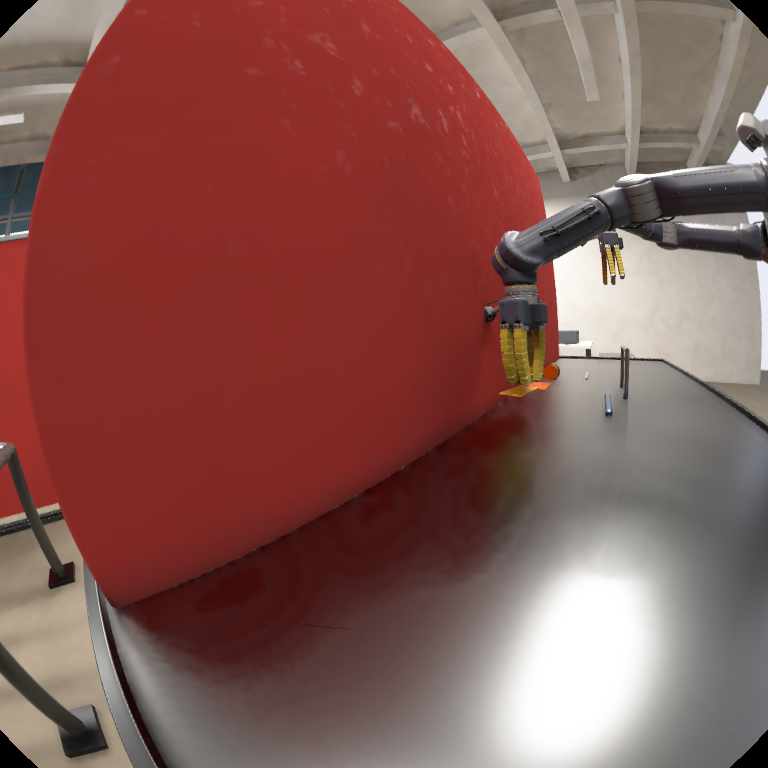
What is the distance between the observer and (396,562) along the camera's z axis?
0.722 ft

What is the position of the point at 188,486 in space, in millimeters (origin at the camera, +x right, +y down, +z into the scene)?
(-147, 77, 193)

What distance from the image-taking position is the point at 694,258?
350.2cm

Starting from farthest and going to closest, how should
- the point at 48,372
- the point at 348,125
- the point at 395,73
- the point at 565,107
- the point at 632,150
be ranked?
1. the point at 632,150
2. the point at 565,107
3. the point at 395,73
4. the point at 348,125
5. the point at 48,372

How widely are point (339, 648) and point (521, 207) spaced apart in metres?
1.258

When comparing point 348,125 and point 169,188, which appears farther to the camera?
point 348,125

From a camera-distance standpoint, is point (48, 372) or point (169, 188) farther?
point (169, 188)

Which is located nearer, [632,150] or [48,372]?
[48,372]

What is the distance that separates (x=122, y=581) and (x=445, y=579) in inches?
9.70

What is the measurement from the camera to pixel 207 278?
20.0 centimetres

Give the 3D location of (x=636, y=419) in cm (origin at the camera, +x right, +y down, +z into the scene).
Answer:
(48.9, 6.9, 46.2)

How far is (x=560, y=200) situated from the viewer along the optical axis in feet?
16.612

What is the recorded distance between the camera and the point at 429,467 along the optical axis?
399mm

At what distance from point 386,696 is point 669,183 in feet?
2.661

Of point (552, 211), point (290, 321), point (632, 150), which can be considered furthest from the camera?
point (552, 211)

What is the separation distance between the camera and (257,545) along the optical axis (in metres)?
0.239

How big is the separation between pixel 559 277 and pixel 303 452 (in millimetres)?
6811

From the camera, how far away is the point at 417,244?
0.413 m

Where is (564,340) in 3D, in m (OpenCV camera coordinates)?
(2.318, -0.559, 3.515)

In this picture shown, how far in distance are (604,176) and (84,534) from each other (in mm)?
7717

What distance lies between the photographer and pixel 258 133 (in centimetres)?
20.8

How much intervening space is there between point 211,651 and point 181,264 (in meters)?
0.264

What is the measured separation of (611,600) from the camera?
0.436ft
